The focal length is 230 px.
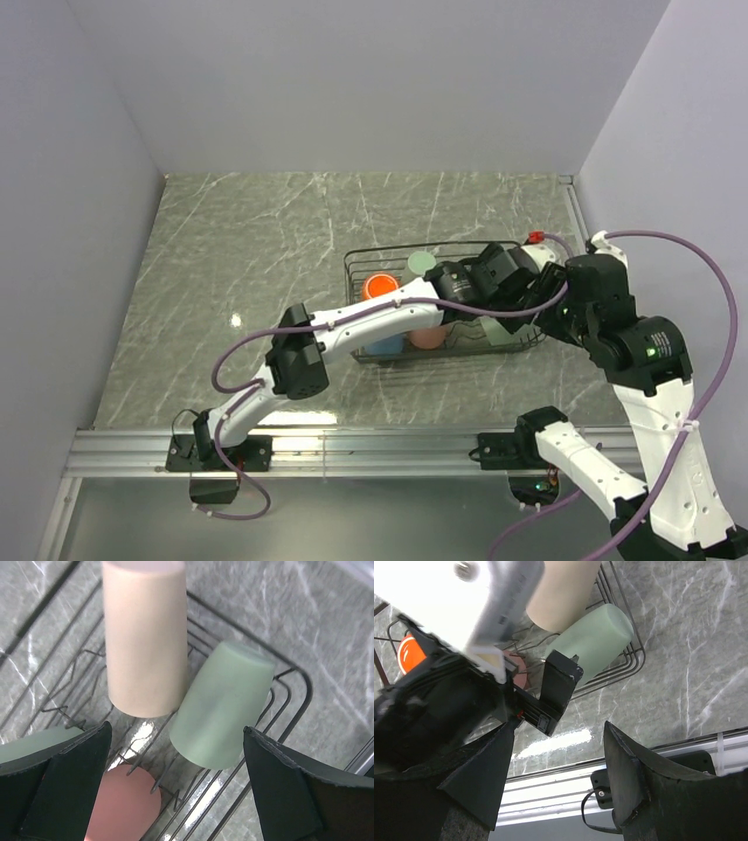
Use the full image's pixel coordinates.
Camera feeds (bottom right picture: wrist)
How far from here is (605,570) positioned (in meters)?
0.375

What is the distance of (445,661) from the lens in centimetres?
13.4

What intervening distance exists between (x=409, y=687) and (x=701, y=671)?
379 millimetres

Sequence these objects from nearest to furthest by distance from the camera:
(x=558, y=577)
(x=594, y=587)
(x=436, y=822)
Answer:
(x=436, y=822)
(x=558, y=577)
(x=594, y=587)

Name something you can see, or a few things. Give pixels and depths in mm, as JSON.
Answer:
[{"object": "rack", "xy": [631, 660], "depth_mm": 381}]

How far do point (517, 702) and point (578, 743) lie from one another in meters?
0.260

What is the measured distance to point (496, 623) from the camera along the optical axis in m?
0.092

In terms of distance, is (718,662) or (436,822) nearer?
(436,822)

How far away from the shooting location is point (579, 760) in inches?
16.80

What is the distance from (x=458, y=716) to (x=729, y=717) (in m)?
0.387

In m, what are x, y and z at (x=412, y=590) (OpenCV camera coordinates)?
(-0.051, -0.037, 0.076)

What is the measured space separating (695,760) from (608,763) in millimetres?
306

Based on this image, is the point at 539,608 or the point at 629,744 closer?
the point at 629,744

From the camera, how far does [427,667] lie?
132mm

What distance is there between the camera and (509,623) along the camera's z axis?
103mm

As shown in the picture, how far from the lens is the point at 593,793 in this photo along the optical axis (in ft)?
1.391

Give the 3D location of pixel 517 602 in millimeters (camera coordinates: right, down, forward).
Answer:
(-20, -42, 99)

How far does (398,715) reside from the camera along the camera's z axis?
11.7 centimetres
